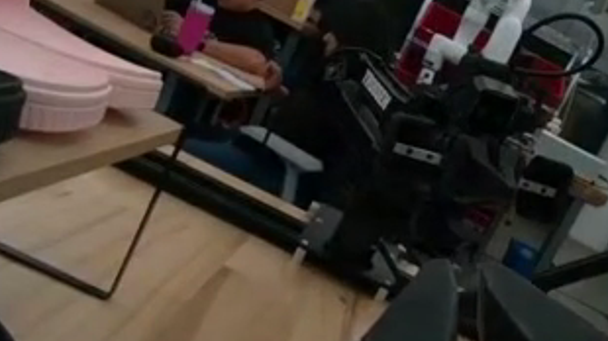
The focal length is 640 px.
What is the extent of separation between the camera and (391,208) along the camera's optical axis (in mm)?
755

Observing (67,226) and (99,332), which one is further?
(67,226)

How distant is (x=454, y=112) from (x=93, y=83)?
0.383 m

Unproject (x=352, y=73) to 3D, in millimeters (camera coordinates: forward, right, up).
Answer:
(906, 71, 137)

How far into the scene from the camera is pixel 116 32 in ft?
7.836

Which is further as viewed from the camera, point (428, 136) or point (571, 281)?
point (571, 281)

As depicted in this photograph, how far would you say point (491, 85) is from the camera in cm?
60.5

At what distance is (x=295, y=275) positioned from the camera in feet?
2.341

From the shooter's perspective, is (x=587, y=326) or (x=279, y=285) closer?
(x=587, y=326)

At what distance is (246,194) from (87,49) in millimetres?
454

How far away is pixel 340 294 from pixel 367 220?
3.97 inches

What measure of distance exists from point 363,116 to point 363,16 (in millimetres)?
1436

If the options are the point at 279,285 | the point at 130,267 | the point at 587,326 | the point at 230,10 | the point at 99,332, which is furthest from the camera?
the point at 230,10

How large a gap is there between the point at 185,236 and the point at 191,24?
1.946 metres

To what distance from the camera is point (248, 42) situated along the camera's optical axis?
3.014 m

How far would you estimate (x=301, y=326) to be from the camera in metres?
0.598

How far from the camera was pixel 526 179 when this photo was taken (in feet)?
1.962

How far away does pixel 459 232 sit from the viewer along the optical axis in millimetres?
604

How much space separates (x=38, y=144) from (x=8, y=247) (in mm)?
235

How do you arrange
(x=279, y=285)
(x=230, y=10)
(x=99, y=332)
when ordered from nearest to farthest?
(x=99, y=332)
(x=279, y=285)
(x=230, y=10)

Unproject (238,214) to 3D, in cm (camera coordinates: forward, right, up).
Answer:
(80.0, -7.7, -5.4)

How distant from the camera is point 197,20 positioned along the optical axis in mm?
2516

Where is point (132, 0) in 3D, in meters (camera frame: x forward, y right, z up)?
(2.612, -0.648, 0.655)
